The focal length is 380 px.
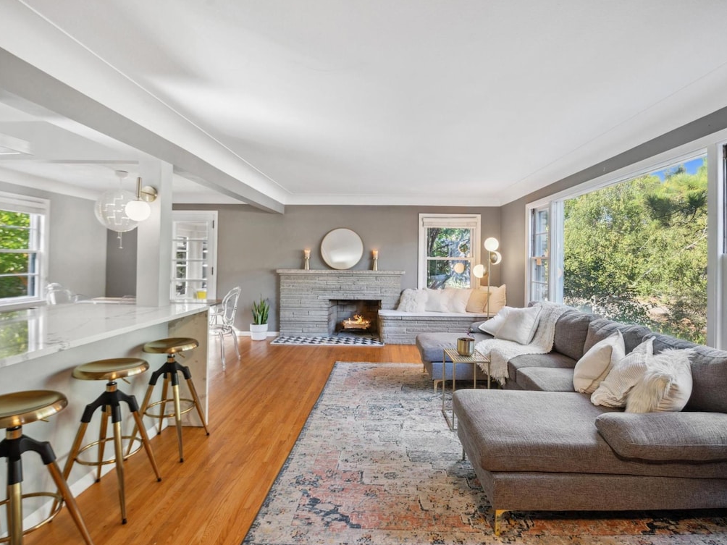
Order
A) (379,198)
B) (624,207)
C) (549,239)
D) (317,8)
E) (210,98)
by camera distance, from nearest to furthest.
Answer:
(317,8) < (210,98) < (624,207) < (549,239) < (379,198)

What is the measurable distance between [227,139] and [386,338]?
370 cm

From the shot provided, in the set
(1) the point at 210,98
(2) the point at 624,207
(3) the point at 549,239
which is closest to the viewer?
(1) the point at 210,98

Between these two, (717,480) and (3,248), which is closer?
(717,480)

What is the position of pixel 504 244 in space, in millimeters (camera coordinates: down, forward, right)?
(-473, 6297, 2352)

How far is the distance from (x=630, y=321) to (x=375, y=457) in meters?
2.89

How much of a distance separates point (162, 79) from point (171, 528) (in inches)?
98.4

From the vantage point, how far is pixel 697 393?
6.74ft

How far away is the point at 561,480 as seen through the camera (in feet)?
5.90

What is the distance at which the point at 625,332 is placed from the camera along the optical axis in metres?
2.80

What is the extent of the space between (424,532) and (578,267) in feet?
12.0

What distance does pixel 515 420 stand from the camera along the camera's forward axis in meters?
2.01

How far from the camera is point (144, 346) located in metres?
2.56

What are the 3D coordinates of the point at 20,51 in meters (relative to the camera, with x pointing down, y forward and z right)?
(-1.02, 1.75, -1.58)

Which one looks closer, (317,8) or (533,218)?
(317,8)

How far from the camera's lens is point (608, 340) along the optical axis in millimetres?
2680

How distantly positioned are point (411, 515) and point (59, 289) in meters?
5.14

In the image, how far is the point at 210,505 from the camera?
6.52ft

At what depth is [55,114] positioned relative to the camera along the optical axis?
2.09 m

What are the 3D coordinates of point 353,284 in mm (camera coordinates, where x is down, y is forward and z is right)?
(195, 6397, -177)

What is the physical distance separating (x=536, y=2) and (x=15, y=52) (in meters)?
2.33

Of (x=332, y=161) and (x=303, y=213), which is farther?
(x=303, y=213)

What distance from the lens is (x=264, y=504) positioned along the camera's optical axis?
1.99m
